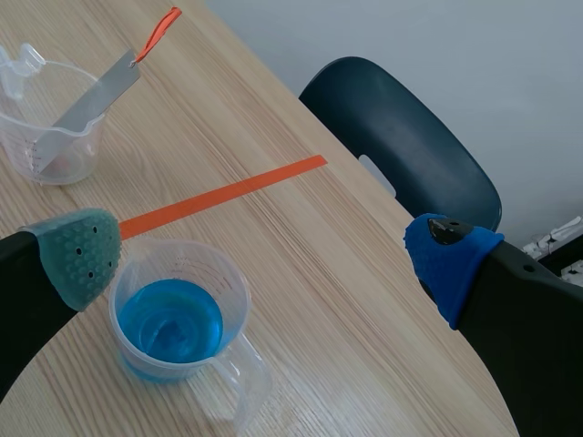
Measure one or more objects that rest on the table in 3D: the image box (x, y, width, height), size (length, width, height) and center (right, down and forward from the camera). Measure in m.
measuring cup: [109, 239, 162, 193]; [0.184, 0.087, 0.084]; [-0.086, 0.080, 0.275] m

